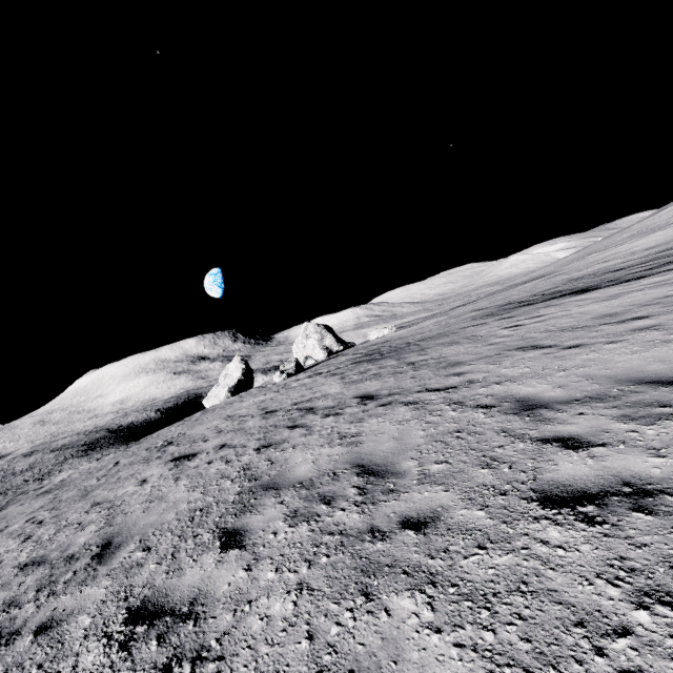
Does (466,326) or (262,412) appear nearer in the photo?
(262,412)

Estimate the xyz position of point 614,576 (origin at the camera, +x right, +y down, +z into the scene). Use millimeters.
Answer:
(1818, 1570, 2199)

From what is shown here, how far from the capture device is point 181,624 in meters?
3.02

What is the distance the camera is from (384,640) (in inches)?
89.9

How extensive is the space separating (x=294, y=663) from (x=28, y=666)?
2.80 m

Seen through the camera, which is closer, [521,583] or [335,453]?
[521,583]

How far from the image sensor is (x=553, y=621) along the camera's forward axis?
6.75 feet

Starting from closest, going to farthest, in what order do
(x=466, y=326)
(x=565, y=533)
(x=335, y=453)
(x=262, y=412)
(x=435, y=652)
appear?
(x=435, y=652)
(x=565, y=533)
(x=335, y=453)
(x=262, y=412)
(x=466, y=326)

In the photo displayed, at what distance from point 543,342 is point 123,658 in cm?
915

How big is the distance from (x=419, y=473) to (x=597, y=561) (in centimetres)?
199

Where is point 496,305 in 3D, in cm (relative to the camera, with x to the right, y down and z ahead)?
(992, -192, 2081)

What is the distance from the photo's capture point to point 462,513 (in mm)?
3219

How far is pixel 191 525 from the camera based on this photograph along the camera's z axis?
4.84m

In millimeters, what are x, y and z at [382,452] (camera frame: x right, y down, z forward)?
(691, 1755, 5082)

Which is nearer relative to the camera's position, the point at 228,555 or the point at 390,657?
the point at 390,657

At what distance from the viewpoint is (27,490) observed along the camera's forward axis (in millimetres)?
16094

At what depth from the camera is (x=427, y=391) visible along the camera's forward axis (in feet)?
23.9

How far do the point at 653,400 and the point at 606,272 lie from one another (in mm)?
17134

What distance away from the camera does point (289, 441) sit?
23.5 feet

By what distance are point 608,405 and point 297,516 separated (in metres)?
4.19

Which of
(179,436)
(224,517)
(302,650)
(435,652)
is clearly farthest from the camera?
(179,436)

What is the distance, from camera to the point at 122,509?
21.8ft

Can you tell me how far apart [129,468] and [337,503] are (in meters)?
9.87
